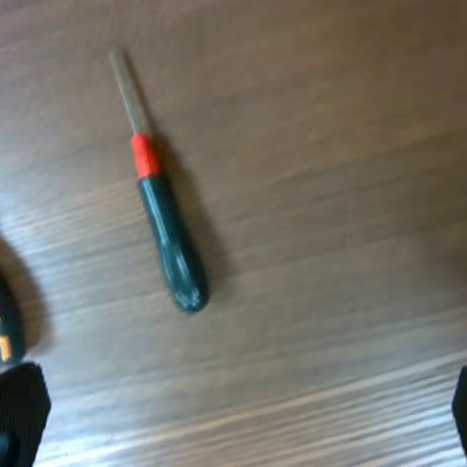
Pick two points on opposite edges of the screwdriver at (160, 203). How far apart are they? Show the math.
Real span ≈ 14.9 cm
Opposite edges: (110, 53), (196, 311)
Apparent span = √((196 − 110)² + (311 − 53)²) = 272 px
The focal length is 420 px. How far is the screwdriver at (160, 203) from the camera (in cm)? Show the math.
Depth = focal length × real span / apparent span = 420 × 14.9 / 272 = 23.0 cm
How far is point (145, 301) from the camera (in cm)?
24.1
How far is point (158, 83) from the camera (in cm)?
23.1
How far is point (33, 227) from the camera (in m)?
0.242
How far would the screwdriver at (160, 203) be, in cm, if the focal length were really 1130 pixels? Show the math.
Depth = focal length × real span / apparent span = 1130 × 14.9 / 272 = 61.9 cm
